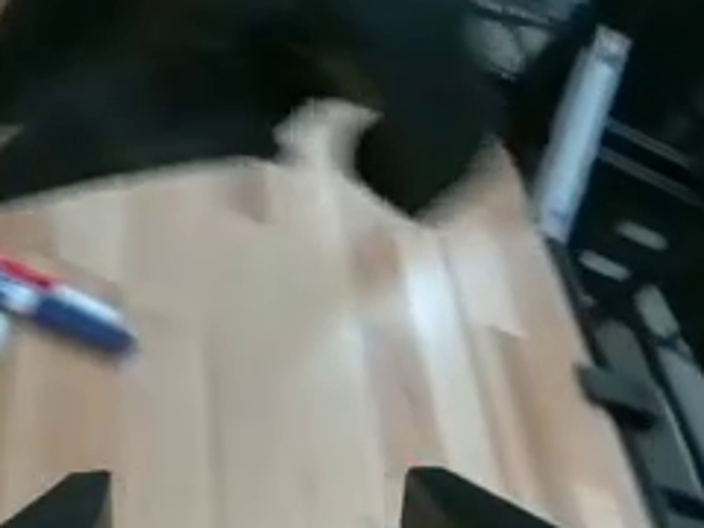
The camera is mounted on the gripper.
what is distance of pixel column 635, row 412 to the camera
~0.608 m.
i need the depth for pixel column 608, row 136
~0.844 m.
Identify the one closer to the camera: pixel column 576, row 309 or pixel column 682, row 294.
Pixel column 576, row 309.
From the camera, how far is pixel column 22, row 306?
~0.377 m.
